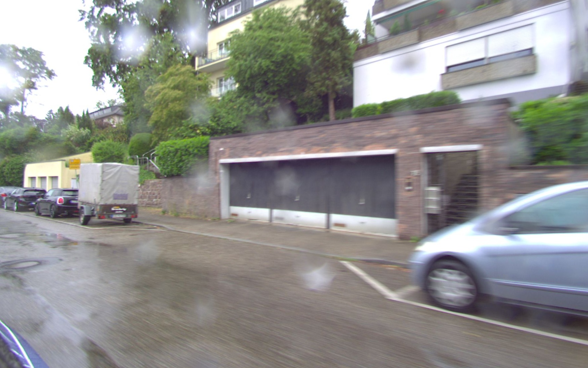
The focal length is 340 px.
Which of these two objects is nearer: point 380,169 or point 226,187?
point 380,169

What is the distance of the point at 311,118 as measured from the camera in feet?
78.4

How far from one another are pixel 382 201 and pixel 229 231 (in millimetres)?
5333

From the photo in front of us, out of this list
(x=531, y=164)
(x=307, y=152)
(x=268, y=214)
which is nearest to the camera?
(x=531, y=164)

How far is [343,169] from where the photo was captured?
1059 centimetres

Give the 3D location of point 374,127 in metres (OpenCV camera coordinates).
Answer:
(2.23, -1.51, 9.36)

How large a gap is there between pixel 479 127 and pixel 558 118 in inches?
66.1

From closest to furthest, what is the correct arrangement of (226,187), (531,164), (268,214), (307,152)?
(531,164) → (307,152) → (268,214) → (226,187)

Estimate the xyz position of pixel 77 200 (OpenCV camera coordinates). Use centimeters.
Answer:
(-901, 66, 1381)

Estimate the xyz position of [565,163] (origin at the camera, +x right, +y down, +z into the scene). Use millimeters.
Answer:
(6165, -461, 7782)

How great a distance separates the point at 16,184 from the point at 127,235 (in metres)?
35.0

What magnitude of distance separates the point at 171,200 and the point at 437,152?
12.4 m

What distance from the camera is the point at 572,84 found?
13875 millimetres

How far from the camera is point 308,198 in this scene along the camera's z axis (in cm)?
1143

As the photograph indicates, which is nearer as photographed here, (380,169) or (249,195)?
(380,169)

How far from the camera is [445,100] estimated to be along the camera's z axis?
552 inches

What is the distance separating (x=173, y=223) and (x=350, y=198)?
25.9 ft

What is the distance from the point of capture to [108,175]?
12317 millimetres

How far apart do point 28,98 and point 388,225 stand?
2582 inches

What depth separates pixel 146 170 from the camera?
24.6 meters

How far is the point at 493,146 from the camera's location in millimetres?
7558

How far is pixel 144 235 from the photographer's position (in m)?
10.9

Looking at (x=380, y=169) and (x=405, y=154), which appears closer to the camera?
(x=405, y=154)
